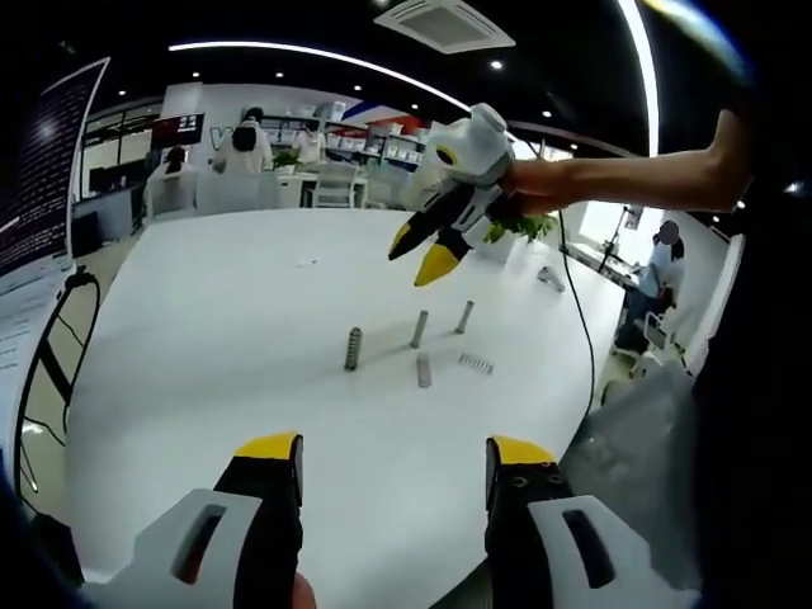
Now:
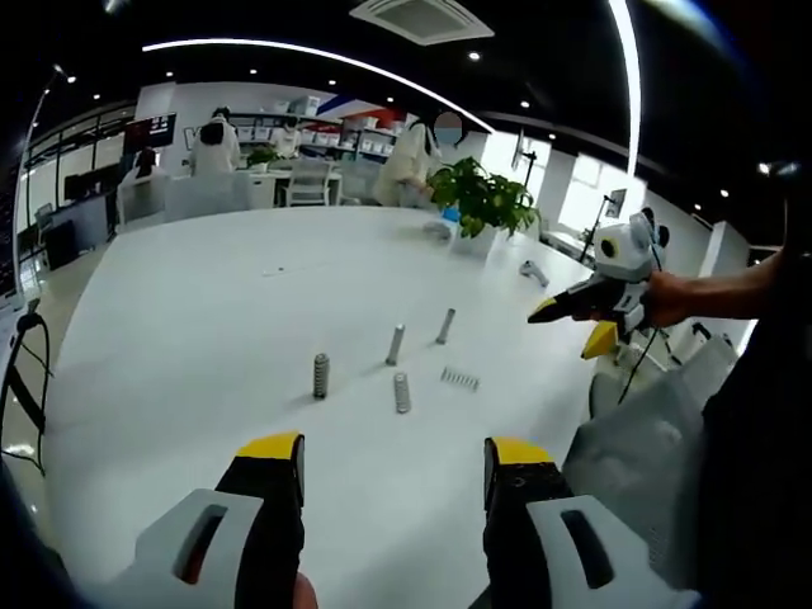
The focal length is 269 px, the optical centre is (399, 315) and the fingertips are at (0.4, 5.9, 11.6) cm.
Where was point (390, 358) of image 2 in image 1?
[413, 341]
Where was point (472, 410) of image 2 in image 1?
[486, 393]
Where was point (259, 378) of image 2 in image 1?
[293, 351]
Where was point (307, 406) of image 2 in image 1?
[337, 377]
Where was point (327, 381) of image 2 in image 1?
[359, 354]
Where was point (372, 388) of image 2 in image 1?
[397, 365]
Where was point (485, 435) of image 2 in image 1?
[490, 429]
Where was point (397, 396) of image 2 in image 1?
[419, 372]
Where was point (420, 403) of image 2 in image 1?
[440, 381]
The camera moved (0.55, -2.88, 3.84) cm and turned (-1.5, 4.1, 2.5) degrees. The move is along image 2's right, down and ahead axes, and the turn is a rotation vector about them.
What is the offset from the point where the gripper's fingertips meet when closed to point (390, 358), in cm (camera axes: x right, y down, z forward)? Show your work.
Same point in image 1: (413, 341)
Lens distortion: small
Without the rotation = (413, 341) rotated by (1.5, -4.1, -2.5) degrees = (395, 334)
Disparity in y = 334 − 358 = -24 px
Pixels from centre = 334 − 315 = 19 px
Depth = (focal length × move down − pixels from centre × move ahead) ÷ disparity = (269 × (-2.88) − 19 × 3.84) ÷ (-24) = (-774.72 − 72.96) ÷ (-24) = -847.68 ÷ (-24) = 35.3 cm
Right of the camera = (x − centre x) × depth ÷ focal length = (390 − 399) × 35.3 ÷ 269 = -1.2 cm
Down from the camera = (y − centre y) × depth ÷ focal length = (358 − 315) × 35.3 ÷ 269 = 5.6 cm
From the fingertips = (right, down, depth) − fingertips = (-1.2, 5.6, 35.3) − (0.4, 5.9, 11.6) = (-1.6, -0.3, 23.7) cm
Between the fingers? no
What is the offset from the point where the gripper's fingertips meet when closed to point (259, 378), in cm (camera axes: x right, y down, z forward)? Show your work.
Same point in image 1: (293, 351)
Lens distortion: too large to triangulate
Depth by eye ≈ 27.4 cm
Right of the camera ≈ -16.1 cm
Down from the camera ≈ 7.3 cm
From the fingertips = (right, down, depth) − fingertips = (-16.1, 7.3, 27.4) − (0.4, 5.9, 11.6) = (-16.5, 1.4, 15.8) cm
Between the fingers? no
